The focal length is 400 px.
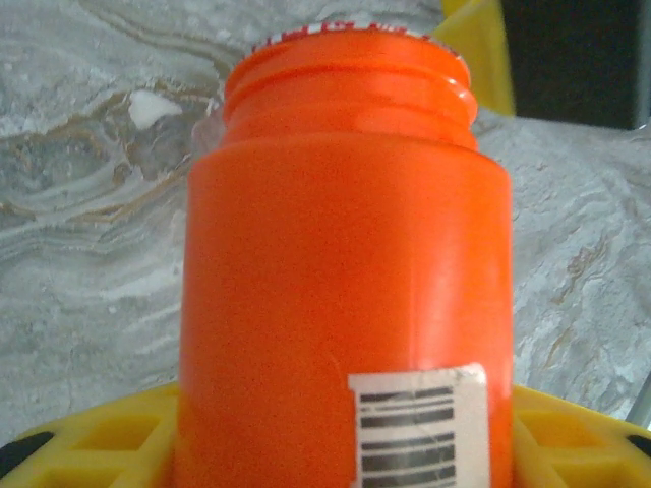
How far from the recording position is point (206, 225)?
57 millimetres

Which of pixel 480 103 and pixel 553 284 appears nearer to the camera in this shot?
pixel 480 103

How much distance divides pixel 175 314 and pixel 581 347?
23.2 centimetres

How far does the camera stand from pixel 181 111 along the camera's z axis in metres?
0.183

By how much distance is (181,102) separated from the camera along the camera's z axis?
7.24 inches

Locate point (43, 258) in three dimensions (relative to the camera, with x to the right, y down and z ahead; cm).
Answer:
(-10.8, 0.5, 14.9)

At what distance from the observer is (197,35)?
0.639 ft

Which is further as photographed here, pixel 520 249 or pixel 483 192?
pixel 520 249

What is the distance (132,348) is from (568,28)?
176 mm

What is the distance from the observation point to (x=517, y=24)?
10.6 centimetres

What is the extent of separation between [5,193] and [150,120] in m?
0.062

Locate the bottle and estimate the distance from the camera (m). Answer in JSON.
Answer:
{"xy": [347, 286], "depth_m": 0.050}

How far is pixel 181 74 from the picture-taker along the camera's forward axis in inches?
7.36

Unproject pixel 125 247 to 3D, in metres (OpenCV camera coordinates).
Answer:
(-0.083, 0.001, 0.160)

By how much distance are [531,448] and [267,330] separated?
0.043 metres

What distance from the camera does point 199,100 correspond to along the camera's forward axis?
187 millimetres

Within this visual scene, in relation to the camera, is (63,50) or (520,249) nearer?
(63,50)

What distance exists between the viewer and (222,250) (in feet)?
0.178
